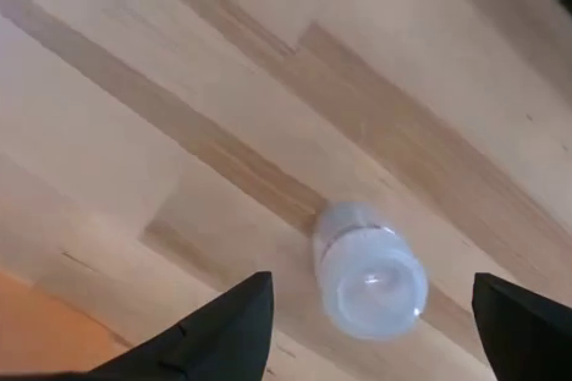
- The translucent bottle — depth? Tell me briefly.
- 119 millimetres.
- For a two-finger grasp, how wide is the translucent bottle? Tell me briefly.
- About 31 millimetres across.
